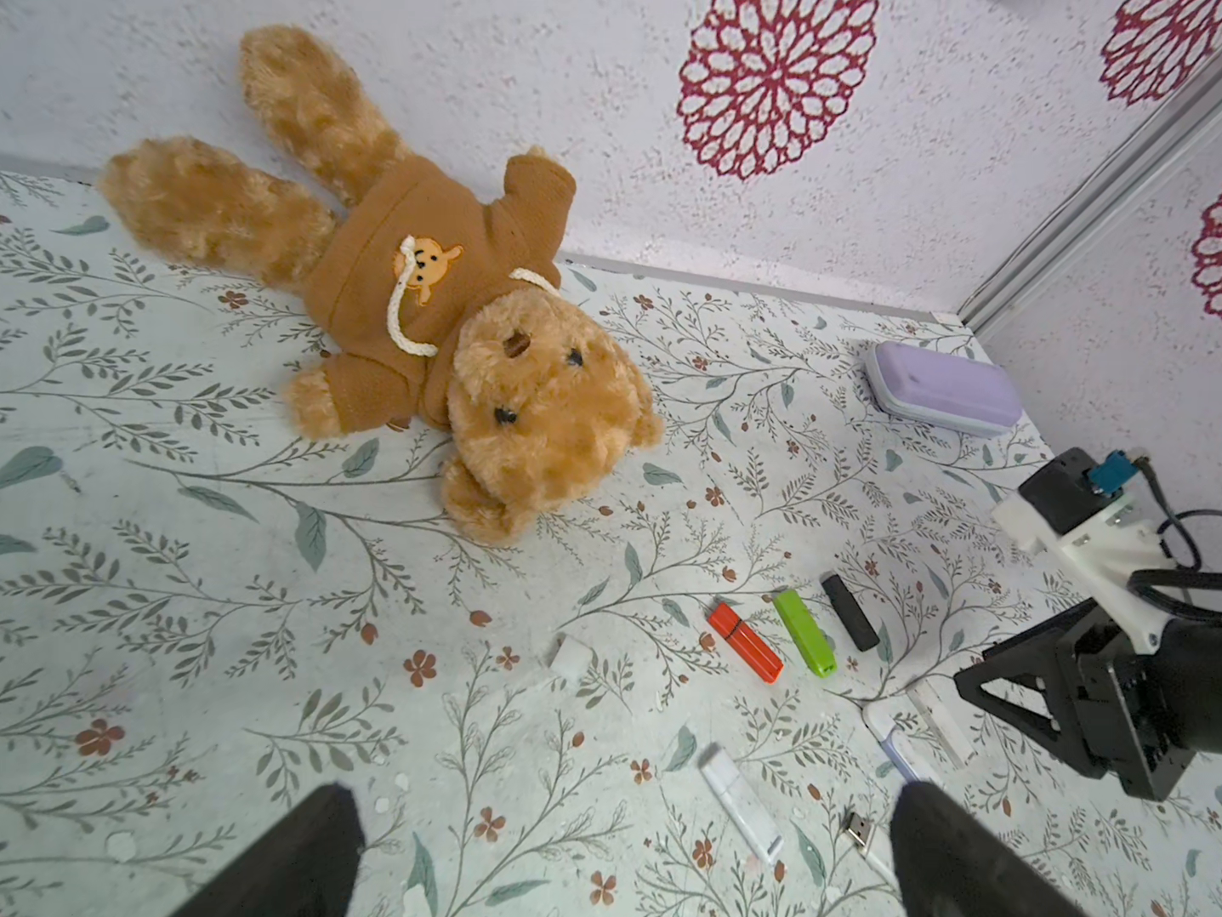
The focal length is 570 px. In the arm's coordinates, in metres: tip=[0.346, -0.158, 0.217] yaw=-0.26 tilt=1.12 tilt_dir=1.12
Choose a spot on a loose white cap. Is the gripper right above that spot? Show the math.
Loose white cap: at (571, 657)
Going straight down, the gripper lands at: (472, 882)
Offset right in the picture ~ 0.037 m
Offset up in the picture ~ 0.101 m
Picture right, in the arm's axes = (cos(yaw), sin(yaw)) = (cos(-0.26), sin(-0.26)) = (0.966, -0.257)
Picture up, in the arm's axes = (-sin(yaw), cos(yaw)) = (0.257, 0.966)
Move = offset right * picture right + offset up * picture up = 0.037 * (0.966, -0.257) + 0.101 * (0.257, 0.966) = (0.062, 0.088) m
Goal = tip + move = (0.346, -0.158) + (0.062, 0.088) = (0.408, -0.070) m
Length of the move = sqrt(0.062**2 + 0.088**2) = 0.108 m
Lined up (within 0.02 m)? 0.108 >= 0.02, so no
